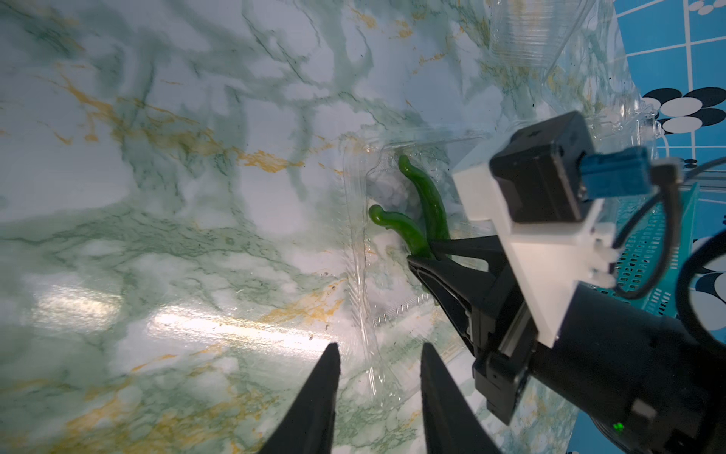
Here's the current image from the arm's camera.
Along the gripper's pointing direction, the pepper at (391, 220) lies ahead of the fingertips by 4.5 in.
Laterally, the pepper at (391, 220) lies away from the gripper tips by 0.5 in to the right.
